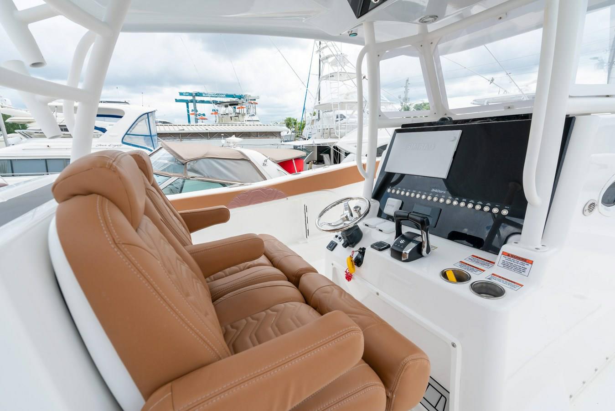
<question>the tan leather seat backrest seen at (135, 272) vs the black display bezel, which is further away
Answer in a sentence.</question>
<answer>Between the black display bezel and the tan leather seat backrest seen at (135, 272), the one that lies farther from the camera is the black display bezel.</answer>
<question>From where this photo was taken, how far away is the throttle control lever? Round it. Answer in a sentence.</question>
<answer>From where the picture was taken, the throttle control lever is about 5 feet away.</answer>
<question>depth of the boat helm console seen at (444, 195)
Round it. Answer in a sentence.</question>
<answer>Along the camera's viewing axis, the boat helm console seen at (444, 195) is 5 feet out.</answer>
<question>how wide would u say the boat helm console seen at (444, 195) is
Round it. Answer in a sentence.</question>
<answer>Edge to edge, the boat helm console seen at (444, 195) spans 4 feet.</answer>
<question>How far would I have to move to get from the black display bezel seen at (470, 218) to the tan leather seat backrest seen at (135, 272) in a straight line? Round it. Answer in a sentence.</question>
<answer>From the black display bezel seen at (470, 218) to the tan leather seat backrest seen at (135, 272) it is 4 feet.</answer>
